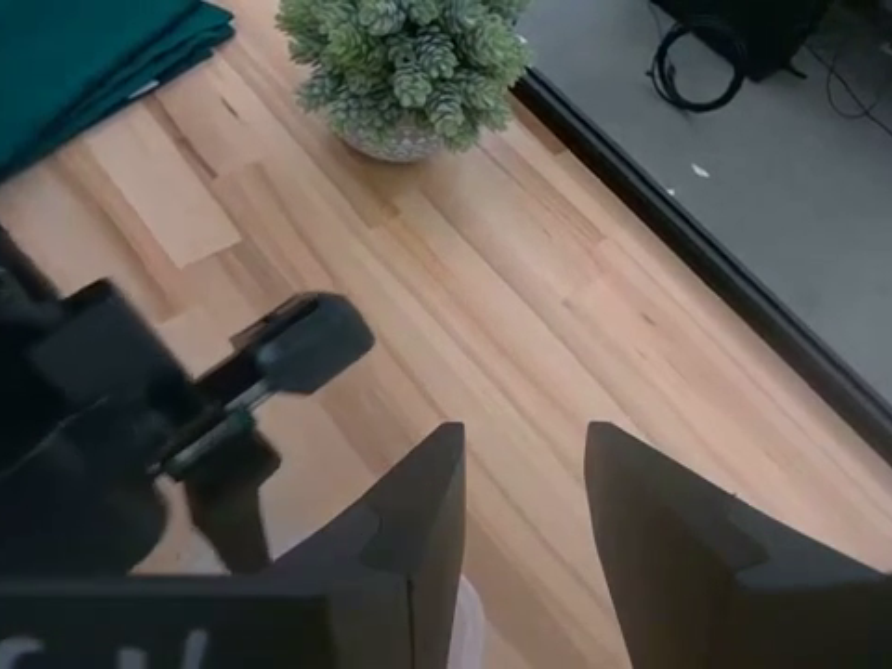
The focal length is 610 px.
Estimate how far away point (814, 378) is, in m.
0.417
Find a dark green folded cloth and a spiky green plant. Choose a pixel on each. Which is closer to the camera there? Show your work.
Dark green folded cloth: pixel (38, 54), depth ≈ 37.8 cm
Spiky green plant: pixel (407, 67), depth ≈ 32.2 cm
Comparison: 32.2 < 37.8
Answer: spiky green plant
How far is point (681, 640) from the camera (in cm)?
7.0
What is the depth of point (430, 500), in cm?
7.4
